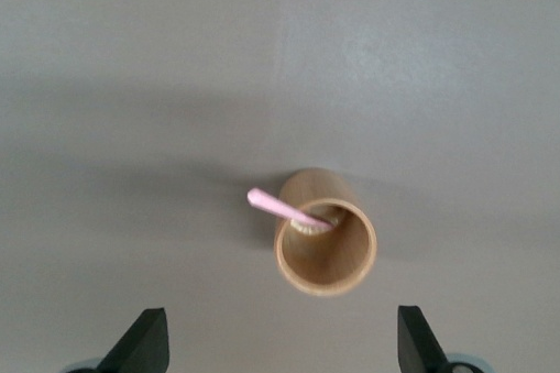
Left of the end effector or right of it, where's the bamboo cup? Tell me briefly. Right, no doubt.
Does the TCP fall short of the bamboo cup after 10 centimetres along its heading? Yep.
